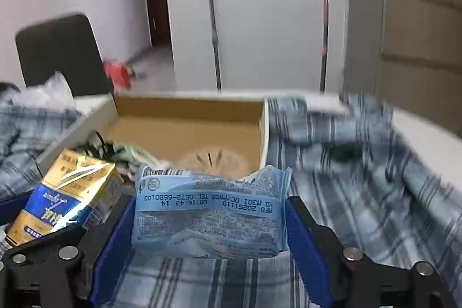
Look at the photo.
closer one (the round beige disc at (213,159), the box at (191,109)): the round beige disc
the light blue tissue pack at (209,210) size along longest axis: 6 cm
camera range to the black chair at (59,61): 99 cm
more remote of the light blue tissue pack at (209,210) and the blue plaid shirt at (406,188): the blue plaid shirt
